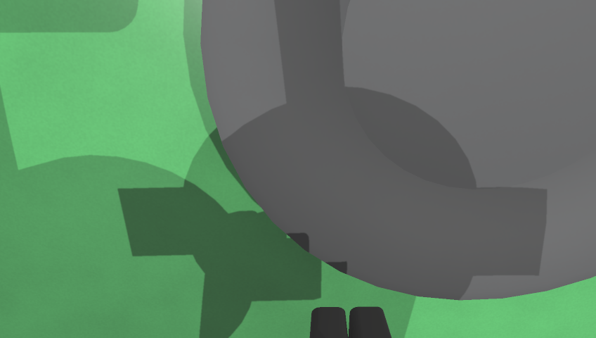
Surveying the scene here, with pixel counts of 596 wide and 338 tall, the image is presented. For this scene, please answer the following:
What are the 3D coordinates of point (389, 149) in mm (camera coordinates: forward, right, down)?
(139, 25, -5)

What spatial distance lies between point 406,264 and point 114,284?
95mm

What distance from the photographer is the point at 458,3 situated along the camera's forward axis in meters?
0.120

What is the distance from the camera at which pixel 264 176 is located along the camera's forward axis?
13.1 centimetres

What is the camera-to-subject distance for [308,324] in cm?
17.7

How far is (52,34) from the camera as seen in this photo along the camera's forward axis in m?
0.126

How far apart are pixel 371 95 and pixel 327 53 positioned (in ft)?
0.055

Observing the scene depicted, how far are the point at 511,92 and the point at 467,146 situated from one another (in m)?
0.018

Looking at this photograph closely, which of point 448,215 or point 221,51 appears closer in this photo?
point 221,51

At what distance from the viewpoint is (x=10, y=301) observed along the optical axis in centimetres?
16.9

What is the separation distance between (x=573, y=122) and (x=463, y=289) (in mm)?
57

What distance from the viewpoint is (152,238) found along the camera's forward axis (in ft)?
0.517

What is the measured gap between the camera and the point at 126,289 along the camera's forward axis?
0.167 metres

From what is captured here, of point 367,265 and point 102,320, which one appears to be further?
point 102,320

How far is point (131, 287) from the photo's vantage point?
0.549 ft

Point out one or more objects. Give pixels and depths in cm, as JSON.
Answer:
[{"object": "plate", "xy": [416, 135], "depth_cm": 13.7}]

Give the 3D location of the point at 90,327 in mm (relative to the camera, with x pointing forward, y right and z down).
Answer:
(176, -73, 55)

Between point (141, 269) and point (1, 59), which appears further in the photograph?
point (141, 269)
